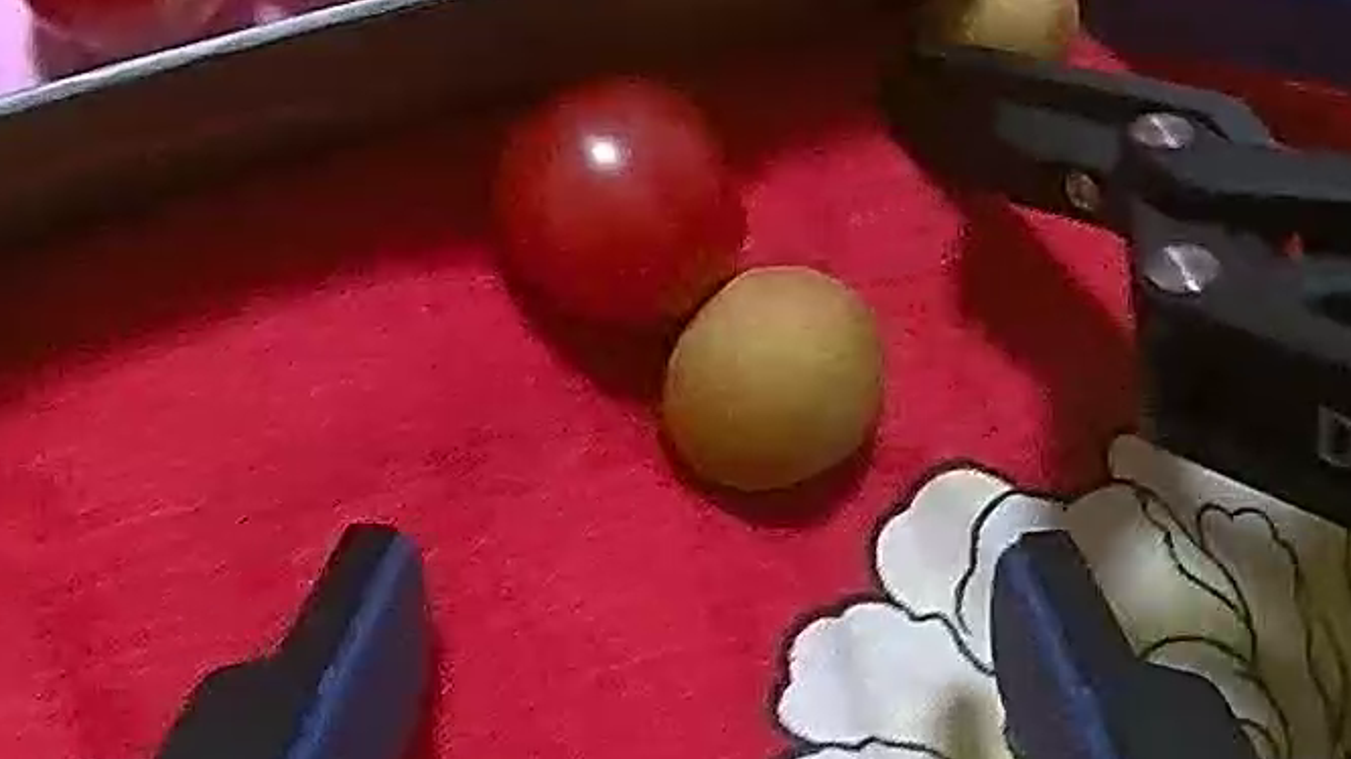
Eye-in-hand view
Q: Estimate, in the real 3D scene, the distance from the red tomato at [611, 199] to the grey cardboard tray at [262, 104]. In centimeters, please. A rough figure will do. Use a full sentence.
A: The distance of the red tomato at [611, 199] from the grey cardboard tray at [262, 104] is about 4 cm.
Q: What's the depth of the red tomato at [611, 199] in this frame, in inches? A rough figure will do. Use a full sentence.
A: The red tomato at [611, 199] has a depth from the camera of 5 in.
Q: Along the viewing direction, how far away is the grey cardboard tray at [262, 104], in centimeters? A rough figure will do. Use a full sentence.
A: The grey cardboard tray at [262, 104] sits 13 cm from the camera.
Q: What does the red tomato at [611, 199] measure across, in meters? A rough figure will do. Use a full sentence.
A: Measured across, the red tomato at [611, 199] comes to 0.03 m.
